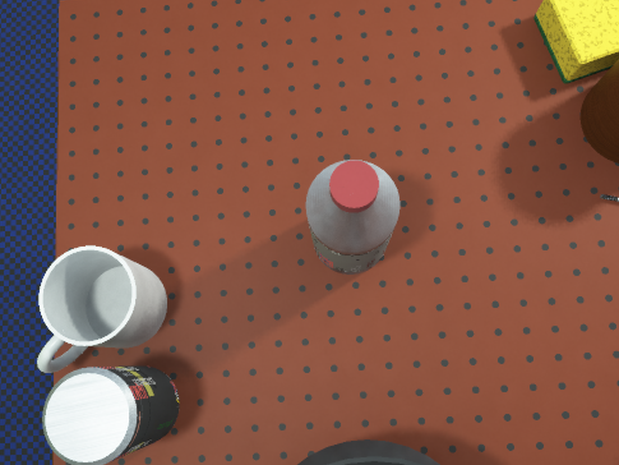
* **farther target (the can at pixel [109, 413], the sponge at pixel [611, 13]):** The sponge
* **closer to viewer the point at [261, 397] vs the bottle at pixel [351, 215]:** The bottle at pixel [351, 215]
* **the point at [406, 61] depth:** 23 inches
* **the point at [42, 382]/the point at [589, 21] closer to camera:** The point at [589, 21]
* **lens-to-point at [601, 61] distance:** 21 inches
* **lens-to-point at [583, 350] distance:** 21 inches
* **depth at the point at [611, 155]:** 22 inches
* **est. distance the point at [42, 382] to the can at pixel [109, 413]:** 43 inches
